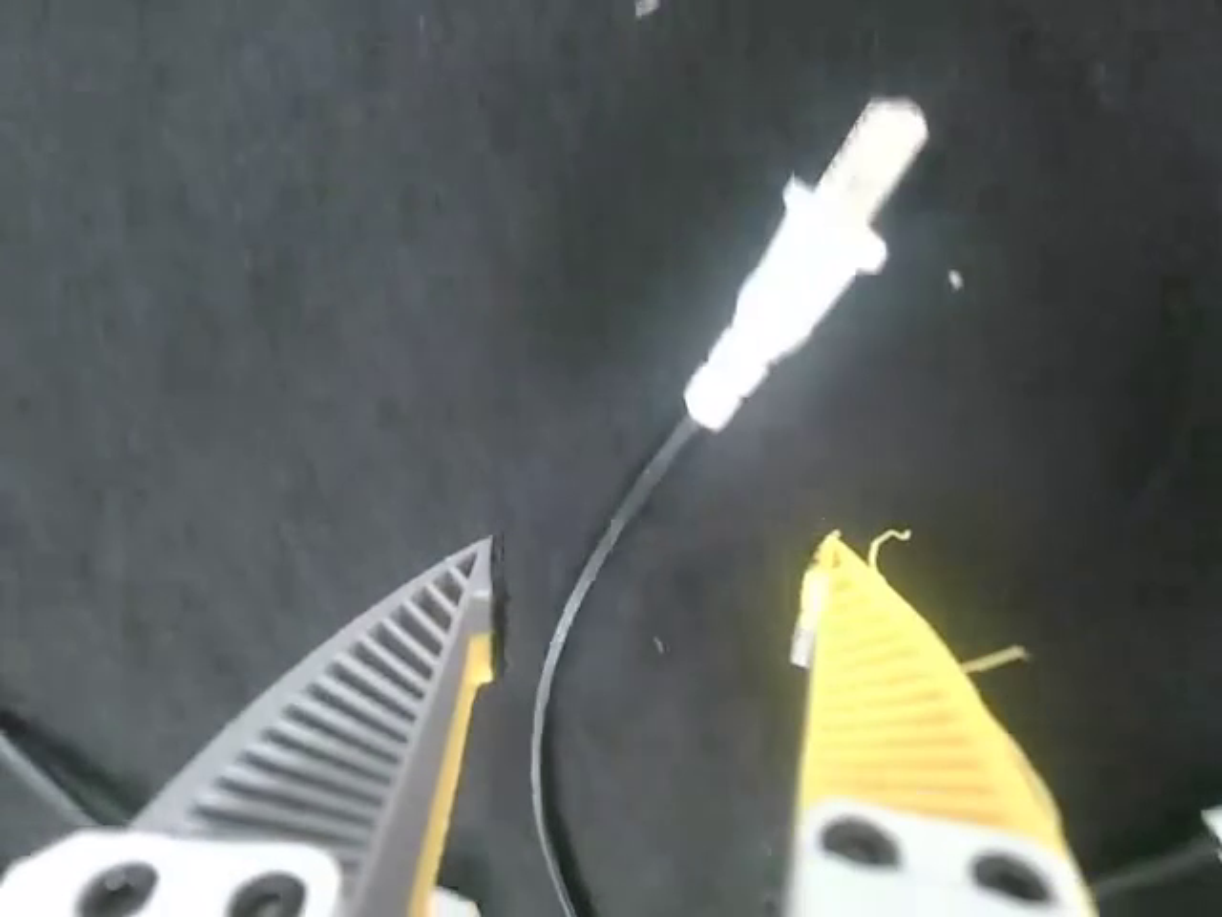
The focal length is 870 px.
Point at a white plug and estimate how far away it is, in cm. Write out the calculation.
Pixel: (825, 243)
Opposite edges: (751, 393), (898, 99)
Apparent span = sqrt((898 - 751)^2 + (393 - 99)^2) = 329 px
Actual span: about 5.1 cm
Depth = focal length * actual span / apparent span = 870 * 5.1 / 329 = 13.5 cm
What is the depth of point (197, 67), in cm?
13.8
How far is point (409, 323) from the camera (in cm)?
14.8
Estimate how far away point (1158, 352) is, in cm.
14.6
